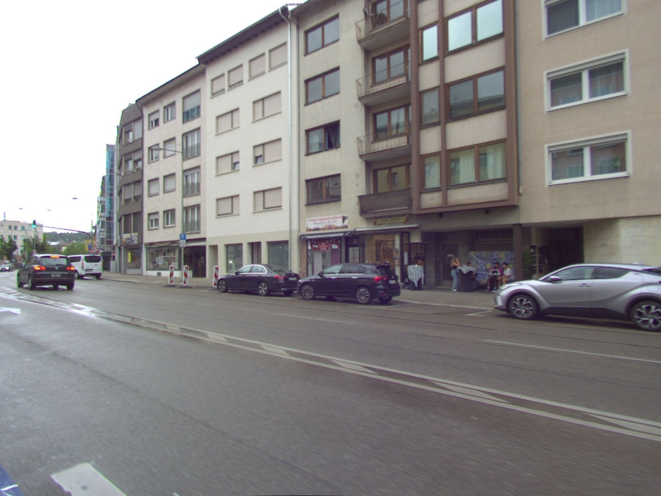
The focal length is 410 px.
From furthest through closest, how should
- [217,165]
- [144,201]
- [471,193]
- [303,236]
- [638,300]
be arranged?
[144,201], [217,165], [303,236], [471,193], [638,300]

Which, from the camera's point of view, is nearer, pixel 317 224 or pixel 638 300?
pixel 638 300

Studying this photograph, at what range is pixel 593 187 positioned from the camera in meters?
15.5

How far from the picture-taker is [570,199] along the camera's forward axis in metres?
15.9

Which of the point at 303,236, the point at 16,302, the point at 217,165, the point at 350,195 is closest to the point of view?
the point at 16,302

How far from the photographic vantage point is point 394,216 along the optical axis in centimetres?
2046

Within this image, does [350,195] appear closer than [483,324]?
No

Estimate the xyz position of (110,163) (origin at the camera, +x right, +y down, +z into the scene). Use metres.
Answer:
(-28.55, -10.70, 51.53)

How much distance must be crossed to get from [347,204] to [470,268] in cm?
705

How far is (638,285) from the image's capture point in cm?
997

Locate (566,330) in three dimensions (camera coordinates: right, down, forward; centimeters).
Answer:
(585, 201, 1070)

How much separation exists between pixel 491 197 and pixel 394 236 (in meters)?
4.87

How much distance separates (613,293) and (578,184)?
6.95 meters

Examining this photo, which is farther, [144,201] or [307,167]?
[144,201]

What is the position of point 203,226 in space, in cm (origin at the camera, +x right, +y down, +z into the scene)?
(-956, -154, 3035)

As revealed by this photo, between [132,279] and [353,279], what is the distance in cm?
2738

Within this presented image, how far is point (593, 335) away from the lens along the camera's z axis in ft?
29.3

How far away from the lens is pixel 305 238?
2367 cm

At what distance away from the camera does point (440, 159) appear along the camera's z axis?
1878 centimetres

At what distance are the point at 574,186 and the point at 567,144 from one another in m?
1.60

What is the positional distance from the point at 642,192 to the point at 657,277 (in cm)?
627

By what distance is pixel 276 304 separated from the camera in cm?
1519

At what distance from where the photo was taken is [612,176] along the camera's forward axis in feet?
50.3
